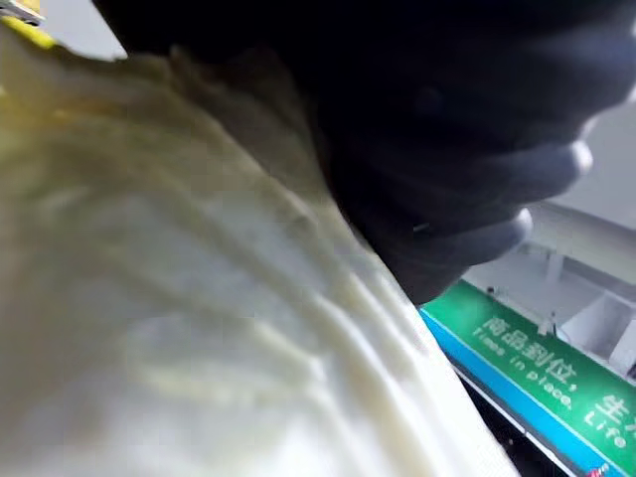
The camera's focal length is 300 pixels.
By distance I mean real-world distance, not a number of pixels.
1. Measure the straight-line distance from pixel (519, 158) to pixel (340, 268).
6.1 cm.
2. I'd like the distance from the camera to pixel (55, 372).
7.2 cm.
3. Q: distance between pixel (55, 372) and pixel (48, 398)?
0.6 cm.
4. is pixel (30, 79) further away than 5 cm from cam
Yes.
5. distance camera pixel (265, 161)
7.3 cm.
6. Where along the depth axis is pixel (340, 268), counting from the camera?
6.1 cm.
7. Please report the distance between the lens and pixel (566, 49).
8.8 cm.
8. Tell me if pixel (48, 398) is nearer to the camera than 20 cm.
Yes.
